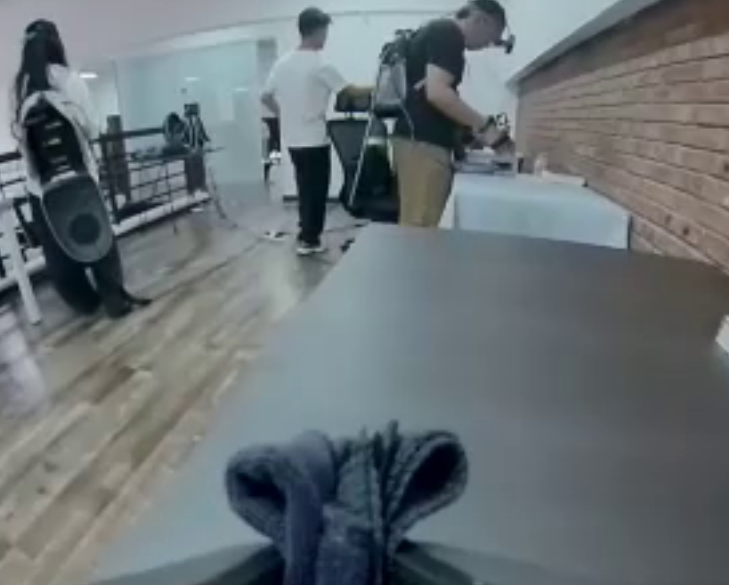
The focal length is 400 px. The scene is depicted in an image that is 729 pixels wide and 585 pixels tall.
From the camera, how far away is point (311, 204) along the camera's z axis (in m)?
2.992

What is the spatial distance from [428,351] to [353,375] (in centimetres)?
9.0

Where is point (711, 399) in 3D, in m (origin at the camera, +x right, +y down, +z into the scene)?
(0.353, 0.097, 0.329)

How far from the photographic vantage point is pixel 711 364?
0.388m

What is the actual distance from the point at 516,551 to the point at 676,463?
6.65 inches

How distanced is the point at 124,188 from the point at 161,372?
3.121 meters

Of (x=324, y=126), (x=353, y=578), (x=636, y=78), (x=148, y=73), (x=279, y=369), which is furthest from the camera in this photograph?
(x=148, y=73)

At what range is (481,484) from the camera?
0.822 feet

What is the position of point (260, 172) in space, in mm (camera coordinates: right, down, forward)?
(-1258, -1491, 4812)

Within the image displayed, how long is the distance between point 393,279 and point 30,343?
2228mm

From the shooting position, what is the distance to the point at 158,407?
1.411 m

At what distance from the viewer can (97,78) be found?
13.788ft

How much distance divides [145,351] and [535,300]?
180.4cm

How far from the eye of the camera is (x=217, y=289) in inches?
96.64

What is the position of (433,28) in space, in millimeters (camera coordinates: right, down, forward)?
(285, -1074, 1510)

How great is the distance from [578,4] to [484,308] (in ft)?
5.627

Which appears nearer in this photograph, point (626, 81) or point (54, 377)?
point (626, 81)

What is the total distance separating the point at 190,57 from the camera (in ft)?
13.635

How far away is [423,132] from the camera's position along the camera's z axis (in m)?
1.627

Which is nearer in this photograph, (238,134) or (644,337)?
(644,337)

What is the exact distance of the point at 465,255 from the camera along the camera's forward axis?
704 mm

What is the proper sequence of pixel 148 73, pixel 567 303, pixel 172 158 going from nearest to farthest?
pixel 567 303, pixel 172 158, pixel 148 73
